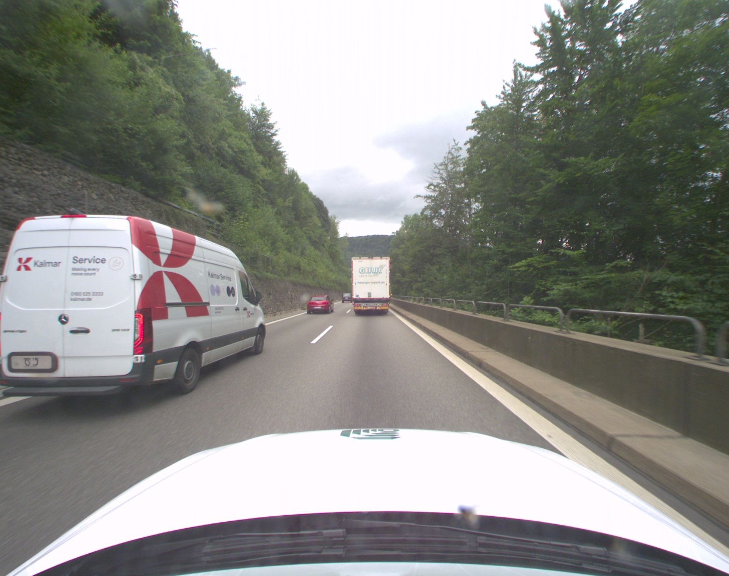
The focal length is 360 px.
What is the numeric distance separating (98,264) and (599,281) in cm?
1566

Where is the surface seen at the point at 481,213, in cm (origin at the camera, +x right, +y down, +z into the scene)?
(927, -577, 2852)

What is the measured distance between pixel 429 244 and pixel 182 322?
48.4 meters

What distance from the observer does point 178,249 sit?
18.2 feet

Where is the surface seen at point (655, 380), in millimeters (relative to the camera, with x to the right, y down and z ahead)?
(3028, 948, 3734)

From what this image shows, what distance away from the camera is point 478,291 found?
2826cm

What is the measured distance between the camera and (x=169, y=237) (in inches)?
211

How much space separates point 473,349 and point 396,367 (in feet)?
7.66

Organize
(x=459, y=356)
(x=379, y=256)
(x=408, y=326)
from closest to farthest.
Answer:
(x=459, y=356) → (x=408, y=326) → (x=379, y=256)

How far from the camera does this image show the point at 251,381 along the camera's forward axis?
20.4 ft

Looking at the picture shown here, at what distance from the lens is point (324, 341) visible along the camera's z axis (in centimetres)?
1128

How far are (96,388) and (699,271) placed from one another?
55.5ft

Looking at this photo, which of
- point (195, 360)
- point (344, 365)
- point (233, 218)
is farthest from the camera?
point (233, 218)

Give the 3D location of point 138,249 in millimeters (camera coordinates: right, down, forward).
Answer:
(-2820, -474, 4527)

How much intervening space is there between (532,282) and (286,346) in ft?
51.3

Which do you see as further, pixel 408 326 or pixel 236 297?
pixel 408 326

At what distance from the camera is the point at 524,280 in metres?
21.0

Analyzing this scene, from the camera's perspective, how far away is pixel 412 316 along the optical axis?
69.6 ft

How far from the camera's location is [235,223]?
22.7m

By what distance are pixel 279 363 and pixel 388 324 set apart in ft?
32.6

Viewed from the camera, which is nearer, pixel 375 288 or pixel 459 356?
pixel 459 356

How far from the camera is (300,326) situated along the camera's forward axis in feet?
54.3
